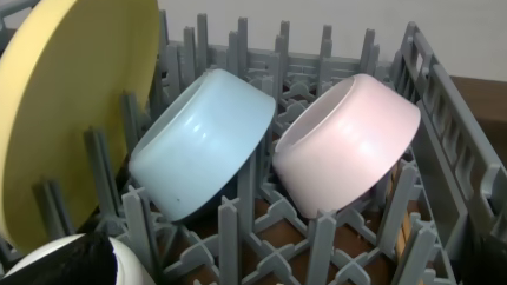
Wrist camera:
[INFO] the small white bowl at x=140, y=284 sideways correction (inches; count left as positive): 2.3
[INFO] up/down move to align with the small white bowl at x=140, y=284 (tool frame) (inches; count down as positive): 2.2
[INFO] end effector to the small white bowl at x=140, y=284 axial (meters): 0.039
